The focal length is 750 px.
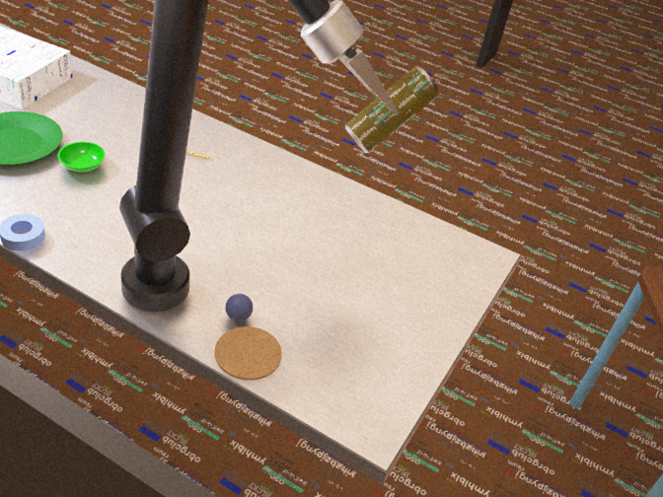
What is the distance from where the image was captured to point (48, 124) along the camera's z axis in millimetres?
1344

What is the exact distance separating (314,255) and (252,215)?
5.35 inches

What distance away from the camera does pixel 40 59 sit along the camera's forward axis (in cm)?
142.2

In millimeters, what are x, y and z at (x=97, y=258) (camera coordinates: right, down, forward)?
(-355, 16, 1124)

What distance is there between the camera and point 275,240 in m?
1.213

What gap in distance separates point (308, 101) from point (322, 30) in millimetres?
1934

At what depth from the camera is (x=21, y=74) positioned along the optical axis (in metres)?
1.373

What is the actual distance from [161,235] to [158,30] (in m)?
0.274

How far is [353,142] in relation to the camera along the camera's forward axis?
2.722 meters

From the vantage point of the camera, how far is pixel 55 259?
1110mm

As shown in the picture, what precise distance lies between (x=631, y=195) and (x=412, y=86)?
190.4 centimetres

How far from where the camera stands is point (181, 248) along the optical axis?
100.7cm

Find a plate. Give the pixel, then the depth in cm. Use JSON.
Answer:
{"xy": [12, 137], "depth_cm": 131.6}

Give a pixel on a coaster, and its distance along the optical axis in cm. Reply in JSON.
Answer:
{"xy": [248, 353], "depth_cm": 102.3}

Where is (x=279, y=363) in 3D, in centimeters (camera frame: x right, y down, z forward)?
(-7.1, 15.6, 102.2)

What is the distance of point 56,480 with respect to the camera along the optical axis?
58.3 cm
